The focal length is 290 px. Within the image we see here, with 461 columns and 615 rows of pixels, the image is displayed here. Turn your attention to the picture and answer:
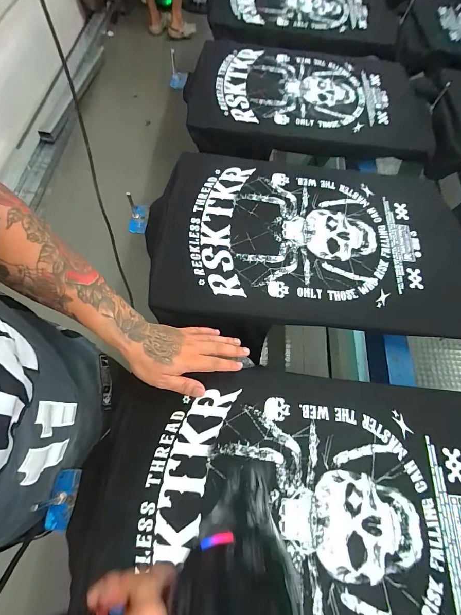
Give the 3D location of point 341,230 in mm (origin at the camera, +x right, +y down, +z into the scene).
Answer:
(238, -162, 626)

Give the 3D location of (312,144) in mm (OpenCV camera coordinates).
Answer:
(218, -431, 788)

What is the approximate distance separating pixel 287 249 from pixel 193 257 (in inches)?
7.55

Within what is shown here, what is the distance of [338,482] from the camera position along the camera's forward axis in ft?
1.37

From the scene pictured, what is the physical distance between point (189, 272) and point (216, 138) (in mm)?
416

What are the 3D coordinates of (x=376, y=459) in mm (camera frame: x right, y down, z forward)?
(221, 230, 432)

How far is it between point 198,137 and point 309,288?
50.7 cm

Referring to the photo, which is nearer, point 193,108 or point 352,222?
point 352,222

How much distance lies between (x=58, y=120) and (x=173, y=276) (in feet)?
5.54

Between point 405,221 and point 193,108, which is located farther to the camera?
point 193,108

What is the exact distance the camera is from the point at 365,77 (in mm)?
890

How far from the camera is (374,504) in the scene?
406mm

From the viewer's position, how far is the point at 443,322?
1.763ft

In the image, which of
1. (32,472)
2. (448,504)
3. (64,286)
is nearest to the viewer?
(32,472)

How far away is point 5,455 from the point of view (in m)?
0.24

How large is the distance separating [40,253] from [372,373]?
0.58 m

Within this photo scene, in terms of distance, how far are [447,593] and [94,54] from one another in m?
2.65

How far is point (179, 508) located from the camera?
393 mm

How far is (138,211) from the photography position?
24.15 inches

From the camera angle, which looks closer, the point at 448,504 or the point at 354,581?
the point at 354,581

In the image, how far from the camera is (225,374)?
477mm

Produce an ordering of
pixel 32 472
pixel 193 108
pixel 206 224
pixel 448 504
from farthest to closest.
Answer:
pixel 193 108
pixel 206 224
pixel 448 504
pixel 32 472

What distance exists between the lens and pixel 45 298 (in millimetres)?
350
